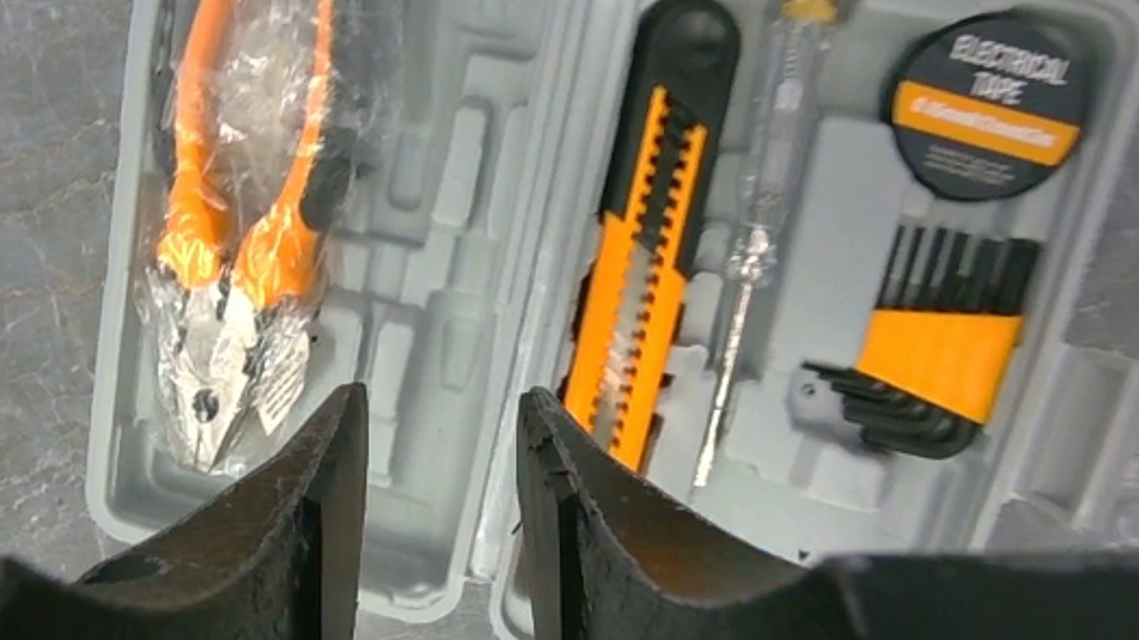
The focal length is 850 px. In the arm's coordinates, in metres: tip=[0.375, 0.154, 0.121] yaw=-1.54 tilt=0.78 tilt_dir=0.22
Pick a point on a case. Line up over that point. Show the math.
Case: pixel (463, 250)
Spot straight below the gripper: (497, 333)
Gap right in the picture ≈ -0.010 m
Gap up in the picture ≈ 0.021 m
Picture right, in the arm's axes = (cos(yaw), sin(yaw)) = (cos(-1.54), sin(-1.54)) = (0.031, -1.000)
Picture up, in the arm's axes = (-sin(yaw), cos(yaw)) = (1.000, 0.031)
Move = gap right · picture right + gap up · picture up = -0.010 · (0.031, -1.000) + 0.021 · (1.000, 0.031) = (0.021, 0.011) m
Target = tip + move = (0.375, 0.154) + (0.021, 0.011) = (0.396, 0.165) m
Length of the move = √(0.021² + 0.011²) = 0.024 m
Lined up to begin with (within 0.02 m)? 0.024 ≥ 0.02, so no
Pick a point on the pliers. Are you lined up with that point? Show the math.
Pliers: pixel (246, 298)
Spot straight below the gripper: (497, 333)
Gap right in the picture ≈ -0.071 m
Gap up in the picture ≈ 0.009 m
Picture right, in the arm's axes = (cos(yaw), sin(yaw)) = (cos(-1.54), sin(-1.54)) = (0.031, -1.000)
Picture up, in the arm's axes = (-sin(yaw), cos(yaw)) = (1.000, 0.031)
Move = gap right · picture right + gap up · picture up = -0.071 · (0.031, -1.000) + 0.009 · (1.000, 0.031) = (0.007, 0.071) m
Target = tip + move = (0.375, 0.154) + (0.007, 0.071) = (0.382, 0.225) m
Length of the move = √(0.007² + 0.071²) = 0.071 m
Lined up (within 0.02 m)? 0.071 ≥ 0.02, so no
